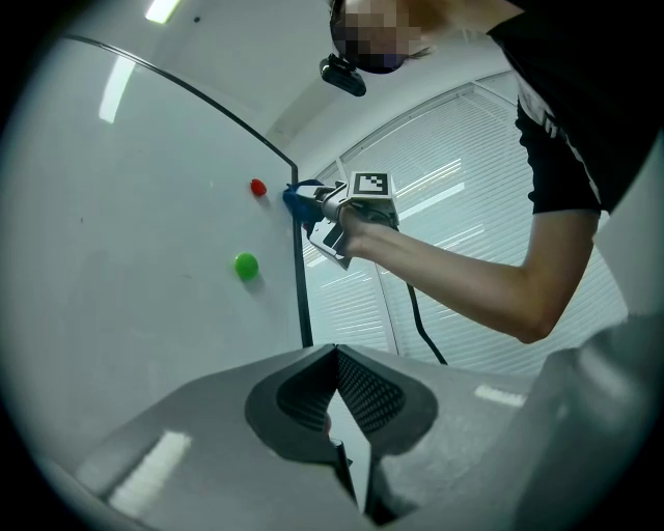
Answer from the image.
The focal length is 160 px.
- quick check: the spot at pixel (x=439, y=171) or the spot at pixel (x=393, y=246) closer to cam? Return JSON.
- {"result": "spot at pixel (x=393, y=246)"}
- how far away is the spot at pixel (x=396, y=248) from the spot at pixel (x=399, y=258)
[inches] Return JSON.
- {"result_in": 0.6}
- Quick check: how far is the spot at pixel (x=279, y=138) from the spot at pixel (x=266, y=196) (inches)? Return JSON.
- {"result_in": 75.6}
